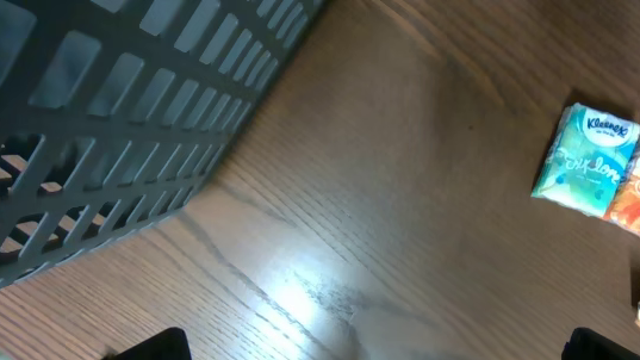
How wide does the teal packet at pixel (597, 137) measure?
A: 5.4 centimetres
B: 2.6 centimetres
=> A: 5.4 centimetres
What distance separates the teal packet at pixel (597, 137) from the camera?
A: 60.9 centimetres
B: 28.1 centimetres
=> B: 28.1 centimetres
